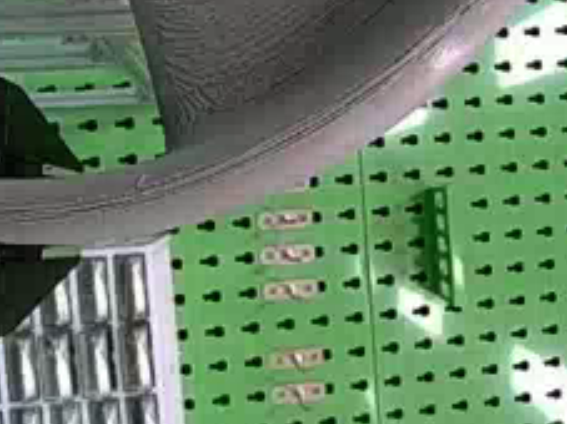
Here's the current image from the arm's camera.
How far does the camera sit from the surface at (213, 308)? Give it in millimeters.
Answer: 760 mm.
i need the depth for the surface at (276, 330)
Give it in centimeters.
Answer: 76.7 cm.
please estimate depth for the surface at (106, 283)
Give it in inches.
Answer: 23.7 in.
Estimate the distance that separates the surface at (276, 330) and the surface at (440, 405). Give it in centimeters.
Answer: 27.2 cm.
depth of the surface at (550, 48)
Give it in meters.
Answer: 0.787 m.
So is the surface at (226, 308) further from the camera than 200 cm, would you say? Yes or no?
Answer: No.
